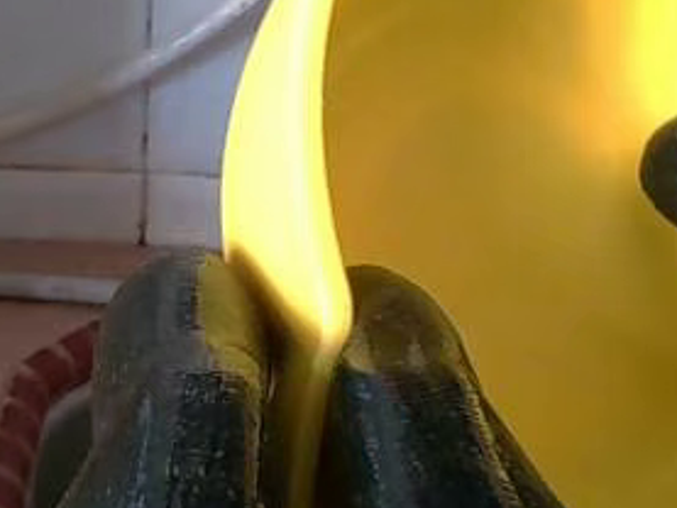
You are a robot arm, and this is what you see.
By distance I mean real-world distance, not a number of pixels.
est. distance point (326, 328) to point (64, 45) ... 38.2 centimetres.
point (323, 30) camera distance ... 9.2 centimetres.
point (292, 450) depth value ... 8.3 centimetres.
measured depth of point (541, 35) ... 16.5 centimetres.
